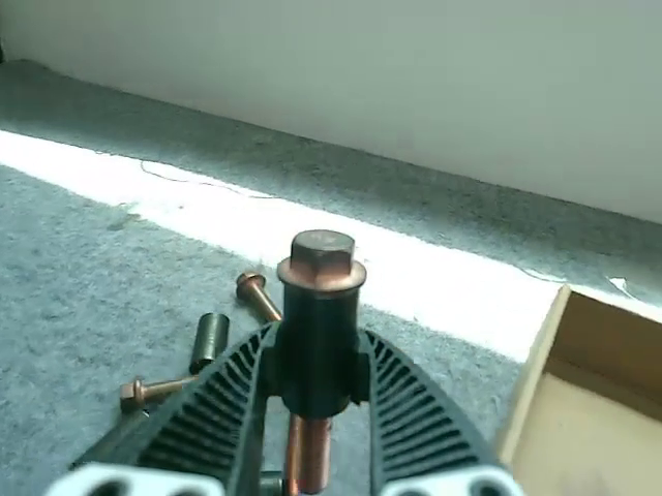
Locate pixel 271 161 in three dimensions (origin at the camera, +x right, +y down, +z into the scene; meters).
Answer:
(-0.071, -0.086, 0.462)

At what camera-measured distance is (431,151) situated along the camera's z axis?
1.531ft

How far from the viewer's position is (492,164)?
0.448 metres

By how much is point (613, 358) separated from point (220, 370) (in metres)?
0.238

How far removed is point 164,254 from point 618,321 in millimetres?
286

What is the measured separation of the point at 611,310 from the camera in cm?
24.5

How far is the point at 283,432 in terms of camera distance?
229mm

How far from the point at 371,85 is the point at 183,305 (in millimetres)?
285

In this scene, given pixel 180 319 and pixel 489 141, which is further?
pixel 489 141

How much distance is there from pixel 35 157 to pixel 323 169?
26.7 centimetres

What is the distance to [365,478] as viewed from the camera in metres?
0.213

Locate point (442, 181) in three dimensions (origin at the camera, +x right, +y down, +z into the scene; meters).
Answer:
(0.097, -0.066, 0.454)

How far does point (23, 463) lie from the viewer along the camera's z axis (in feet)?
0.680

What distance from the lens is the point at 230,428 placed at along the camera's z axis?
88 mm

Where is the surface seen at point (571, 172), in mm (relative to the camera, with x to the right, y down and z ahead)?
(207, -69, 423)

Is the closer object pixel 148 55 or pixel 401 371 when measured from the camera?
pixel 401 371

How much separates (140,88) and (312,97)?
0.239 m

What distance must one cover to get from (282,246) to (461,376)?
0.525ft

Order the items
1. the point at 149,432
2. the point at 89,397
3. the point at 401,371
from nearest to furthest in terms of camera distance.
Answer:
the point at 149,432 < the point at 401,371 < the point at 89,397

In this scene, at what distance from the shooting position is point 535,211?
1.374ft

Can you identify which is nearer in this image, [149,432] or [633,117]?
[149,432]

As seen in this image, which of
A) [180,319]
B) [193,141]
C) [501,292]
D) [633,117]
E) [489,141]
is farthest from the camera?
[193,141]

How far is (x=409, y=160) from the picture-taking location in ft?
1.577
